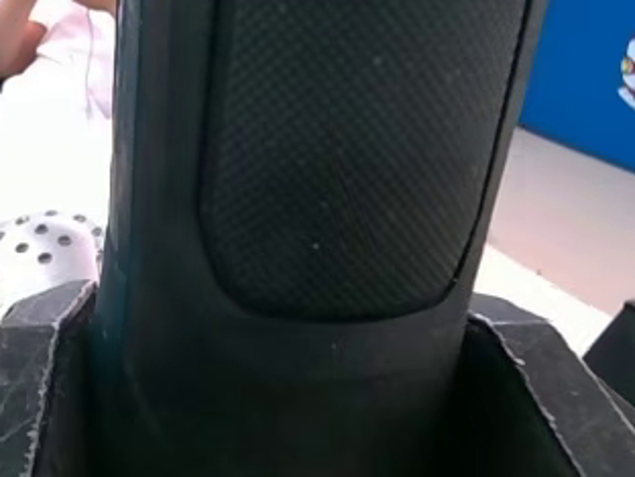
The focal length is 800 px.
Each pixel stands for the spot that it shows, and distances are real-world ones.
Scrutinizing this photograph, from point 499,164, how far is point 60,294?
4.6cm

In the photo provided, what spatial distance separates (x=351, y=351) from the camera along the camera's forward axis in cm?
6.6

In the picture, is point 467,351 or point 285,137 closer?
point 285,137

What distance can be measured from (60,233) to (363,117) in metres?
0.26

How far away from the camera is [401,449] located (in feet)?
0.24

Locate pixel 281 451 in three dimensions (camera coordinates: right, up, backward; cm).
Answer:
(-0.3, -1.8, -6.9)

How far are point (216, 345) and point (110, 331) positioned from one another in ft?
0.04

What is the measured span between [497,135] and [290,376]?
2.5cm

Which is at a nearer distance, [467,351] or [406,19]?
[406,19]

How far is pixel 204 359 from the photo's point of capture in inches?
2.56

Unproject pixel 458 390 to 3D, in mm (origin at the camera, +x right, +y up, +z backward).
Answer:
(14, -15, -81)

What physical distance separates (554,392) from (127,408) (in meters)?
0.04

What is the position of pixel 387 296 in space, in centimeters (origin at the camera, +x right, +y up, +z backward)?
(0.5, -0.5, -6.5)

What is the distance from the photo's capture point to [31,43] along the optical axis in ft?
4.43

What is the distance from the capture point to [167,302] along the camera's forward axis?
6.4cm

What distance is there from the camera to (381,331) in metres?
0.07

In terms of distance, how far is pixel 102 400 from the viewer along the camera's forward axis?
0.07m

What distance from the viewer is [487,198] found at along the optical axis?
0.07 meters

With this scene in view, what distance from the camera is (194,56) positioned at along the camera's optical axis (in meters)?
0.06
